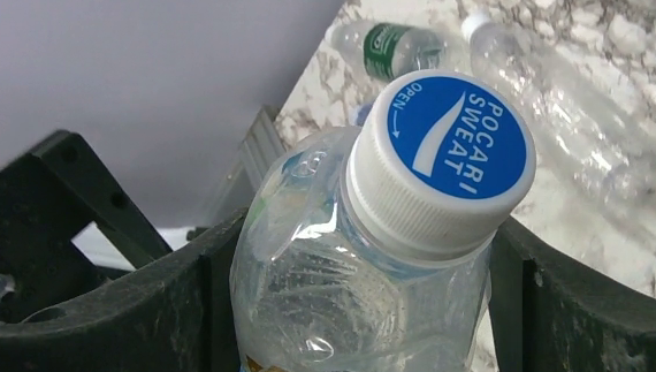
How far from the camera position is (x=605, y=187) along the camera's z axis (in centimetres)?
35.0

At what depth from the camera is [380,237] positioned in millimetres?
93

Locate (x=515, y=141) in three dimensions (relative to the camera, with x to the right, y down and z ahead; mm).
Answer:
(34, -8, 88)

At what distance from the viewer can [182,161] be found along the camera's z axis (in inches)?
32.27

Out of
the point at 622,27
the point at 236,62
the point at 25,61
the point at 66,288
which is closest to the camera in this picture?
the point at 66,288

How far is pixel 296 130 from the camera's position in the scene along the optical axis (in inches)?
28.45

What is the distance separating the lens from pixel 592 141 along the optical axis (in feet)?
1.193

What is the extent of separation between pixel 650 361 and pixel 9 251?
28.4 cm

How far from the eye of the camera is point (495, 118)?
0.089m

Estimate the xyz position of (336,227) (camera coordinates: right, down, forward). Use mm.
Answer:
(2, 8, 102)

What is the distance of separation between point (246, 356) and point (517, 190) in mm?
71

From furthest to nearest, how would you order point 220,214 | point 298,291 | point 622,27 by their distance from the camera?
point 220,214 > point 622,27 > point 298,291

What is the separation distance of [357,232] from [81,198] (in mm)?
211

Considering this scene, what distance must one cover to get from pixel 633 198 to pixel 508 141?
309 mm

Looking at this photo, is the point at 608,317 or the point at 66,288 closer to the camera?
the point at 608,317

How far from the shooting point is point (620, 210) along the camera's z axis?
0.339 metres

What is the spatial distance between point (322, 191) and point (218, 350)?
0.040 meters

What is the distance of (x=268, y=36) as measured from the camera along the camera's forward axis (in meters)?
0.724

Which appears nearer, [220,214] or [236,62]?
[236,62]

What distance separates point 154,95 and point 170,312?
69.2 cm

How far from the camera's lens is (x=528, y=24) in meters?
0.427

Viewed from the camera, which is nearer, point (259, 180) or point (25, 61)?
point (25, 61)

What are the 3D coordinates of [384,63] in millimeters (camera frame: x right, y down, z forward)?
(58, -123, 493)
